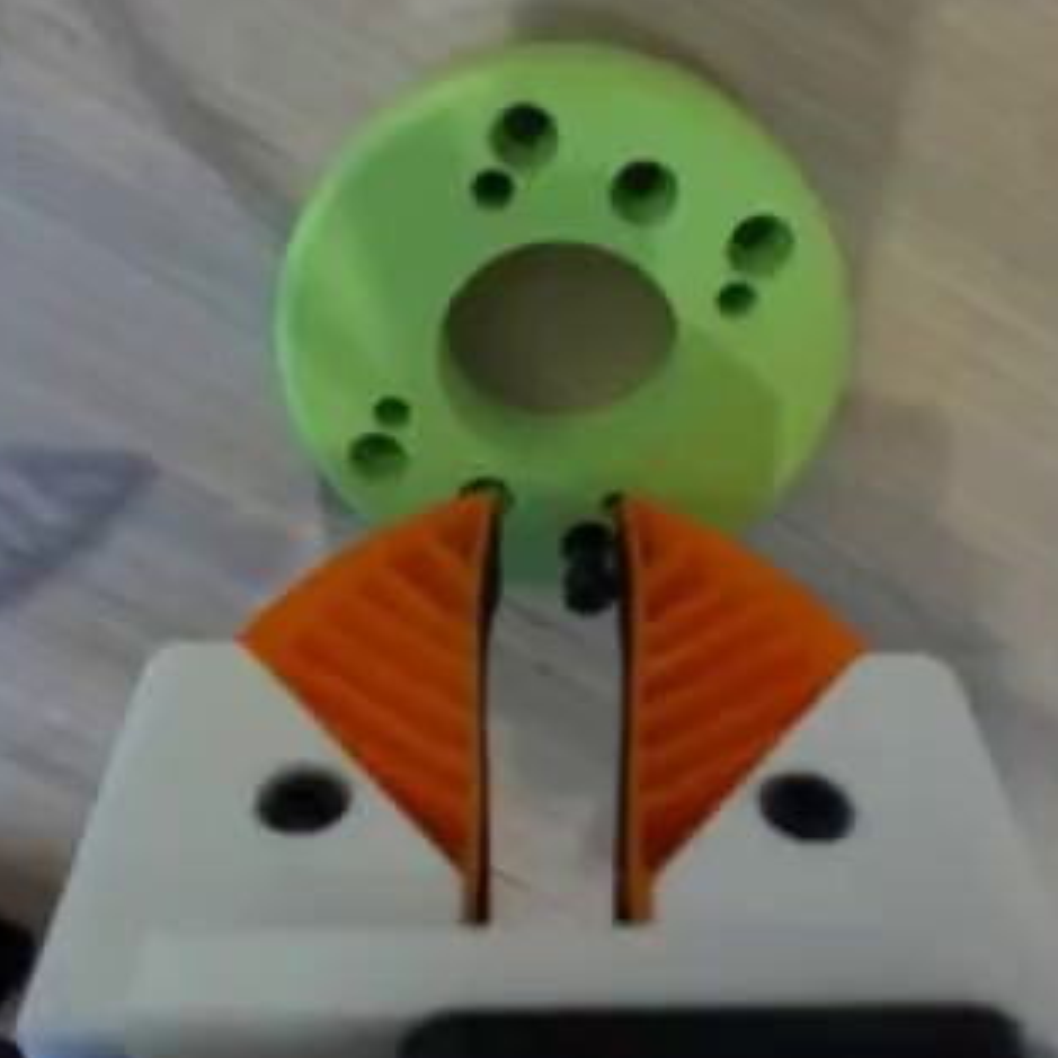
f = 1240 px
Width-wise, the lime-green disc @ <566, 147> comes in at 9 centimetres.
